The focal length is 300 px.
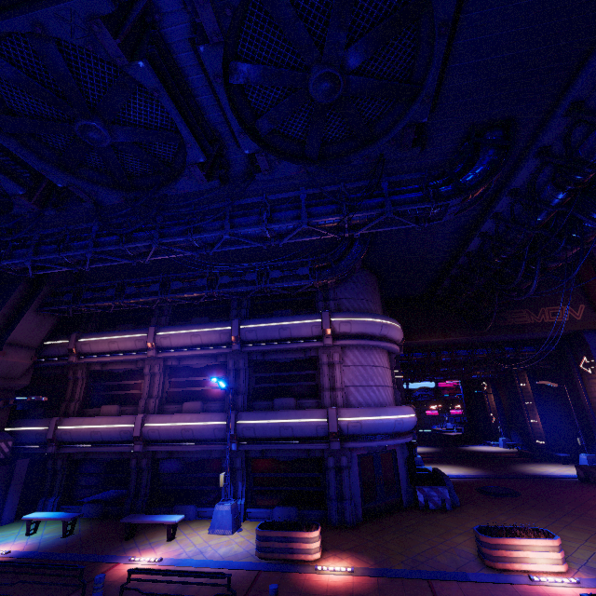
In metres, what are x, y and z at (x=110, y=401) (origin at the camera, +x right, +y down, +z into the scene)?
(-10.79, 5.97, 17.14)

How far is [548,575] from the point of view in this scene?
28.0 feet

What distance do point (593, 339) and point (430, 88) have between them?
77.1 ft

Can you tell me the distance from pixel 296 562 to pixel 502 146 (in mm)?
14590

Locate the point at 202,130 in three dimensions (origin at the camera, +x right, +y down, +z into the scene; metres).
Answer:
(-2.59, -4.54, 8.09)

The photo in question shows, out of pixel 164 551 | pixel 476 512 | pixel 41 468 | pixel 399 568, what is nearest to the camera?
pixel 399 568

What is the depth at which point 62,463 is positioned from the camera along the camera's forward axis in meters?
15.9

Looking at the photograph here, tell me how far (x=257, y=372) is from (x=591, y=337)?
2304cm

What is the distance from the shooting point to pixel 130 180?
989 centimetres

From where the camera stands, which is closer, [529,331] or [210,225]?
[210,225]

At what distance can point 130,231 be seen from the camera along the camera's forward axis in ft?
31.6

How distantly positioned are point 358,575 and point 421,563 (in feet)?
7.08

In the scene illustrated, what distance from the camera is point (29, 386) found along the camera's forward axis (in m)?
18.4

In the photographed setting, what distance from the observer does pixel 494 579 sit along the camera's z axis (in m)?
8.41

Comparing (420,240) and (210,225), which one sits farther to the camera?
(420,240)

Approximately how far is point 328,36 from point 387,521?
55.5ft

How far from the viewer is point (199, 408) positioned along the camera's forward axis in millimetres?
15688

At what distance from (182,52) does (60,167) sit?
17.2 feet

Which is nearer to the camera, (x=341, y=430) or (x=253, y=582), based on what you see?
(x=253, y=582)

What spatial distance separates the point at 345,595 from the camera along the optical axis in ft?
26.2

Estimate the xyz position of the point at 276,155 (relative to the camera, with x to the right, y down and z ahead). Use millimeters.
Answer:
(-629, -4111, 8570)

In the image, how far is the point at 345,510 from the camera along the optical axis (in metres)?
12.8

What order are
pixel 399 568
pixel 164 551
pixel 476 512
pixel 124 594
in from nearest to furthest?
1. pixel 124 594
2. pixel 399 568
3. pixel 164 551
4. pixel 476 512
